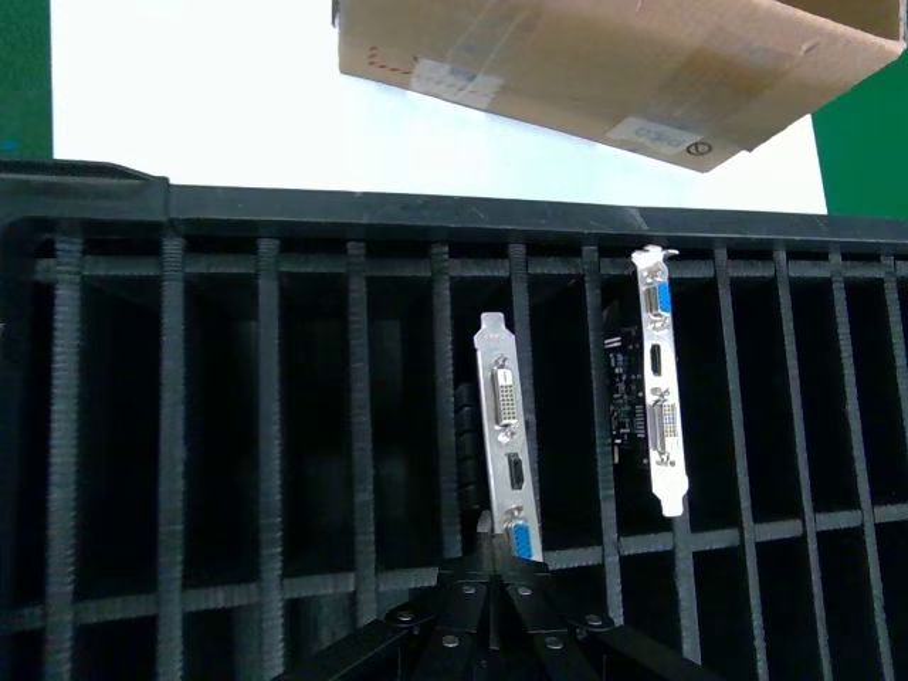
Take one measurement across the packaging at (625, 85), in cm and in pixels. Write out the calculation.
Real size ~ 29.4 cm
Endpoints: (396, 85), (853, 85)
Size in the image = 853 - 396 = 457 px
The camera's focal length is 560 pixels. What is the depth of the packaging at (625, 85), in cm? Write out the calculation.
Distance from the camera = focal length * real size / size in the image = 560 * 29.4 / 457 = 36.0 cm
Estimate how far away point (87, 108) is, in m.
0.356
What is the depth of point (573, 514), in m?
0.286
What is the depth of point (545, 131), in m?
0.432
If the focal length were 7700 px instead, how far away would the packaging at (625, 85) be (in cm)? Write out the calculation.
Distance from the camera = focal length * real size / size in the image = 7700 * 29.4 / 457 = 495.4 cm
